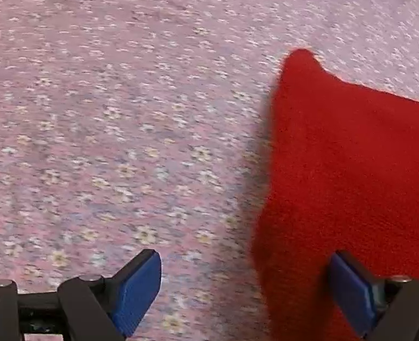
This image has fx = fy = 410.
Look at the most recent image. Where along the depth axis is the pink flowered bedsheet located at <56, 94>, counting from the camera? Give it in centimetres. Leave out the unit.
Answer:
29
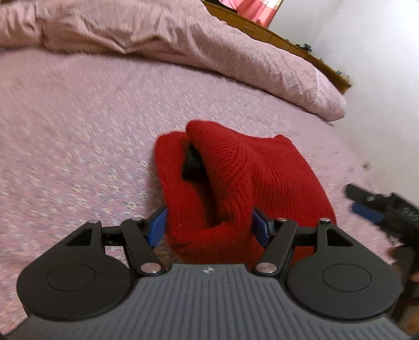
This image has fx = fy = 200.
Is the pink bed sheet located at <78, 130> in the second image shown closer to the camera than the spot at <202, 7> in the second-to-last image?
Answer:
yes
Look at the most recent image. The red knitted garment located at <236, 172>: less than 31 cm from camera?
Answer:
yes
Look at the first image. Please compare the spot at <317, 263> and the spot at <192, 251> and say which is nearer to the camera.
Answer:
spot at <317, 263>
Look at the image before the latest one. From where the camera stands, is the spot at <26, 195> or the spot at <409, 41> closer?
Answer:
spot at <26, 195>
